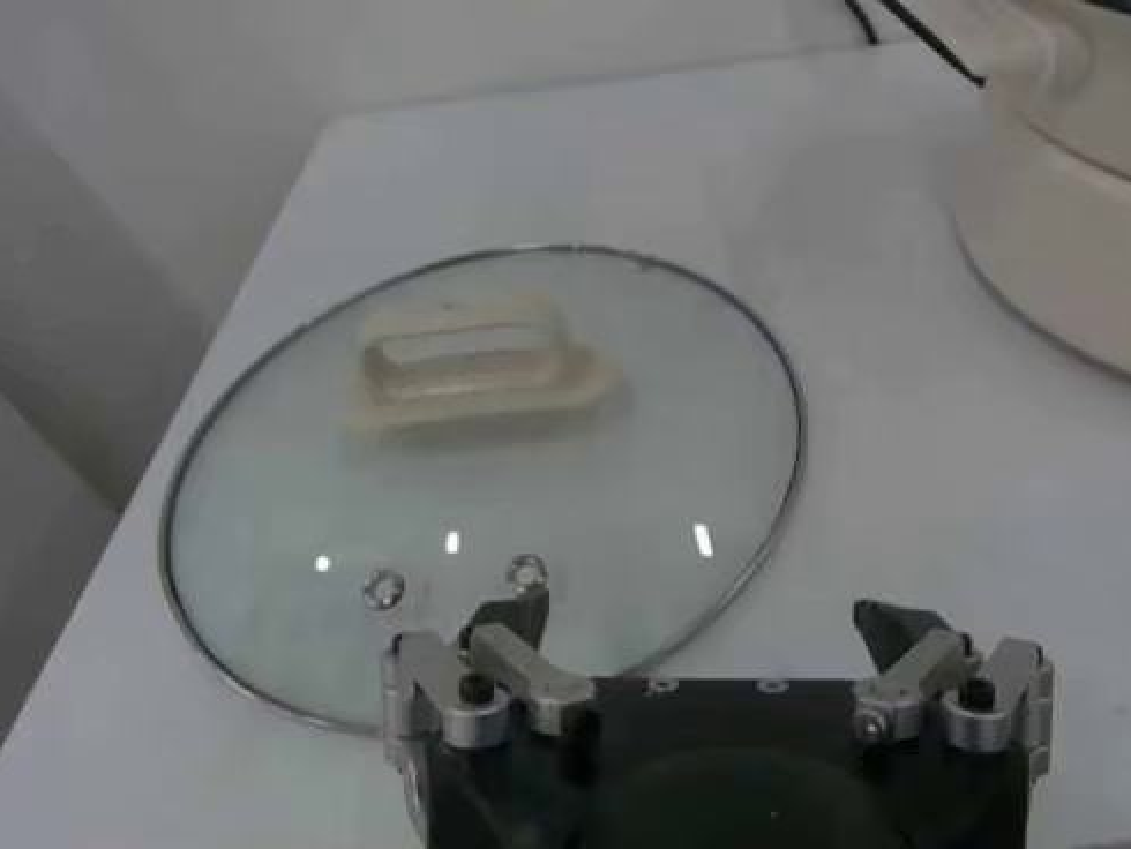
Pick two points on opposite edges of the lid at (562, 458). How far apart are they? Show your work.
True size ~ 28.0 cm
Edge pixels: (165, 555), (802, 401)
Size in the image = sqrt((802 - 165)**2 + (555 - 401)**2) = 655 px
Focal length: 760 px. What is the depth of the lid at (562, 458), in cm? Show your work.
Distance from the camera = focal length * true size / size in the image = 760 * 28.0 / 655 = 32.5 cm
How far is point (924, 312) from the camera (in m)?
0.385
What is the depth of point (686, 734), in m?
0.144
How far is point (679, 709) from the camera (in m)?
0.151
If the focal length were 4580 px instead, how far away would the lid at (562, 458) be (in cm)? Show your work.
Distance from the camera = focal length * true size / size in the image = 4580 * 28.0 / 655 = 195.8 cm
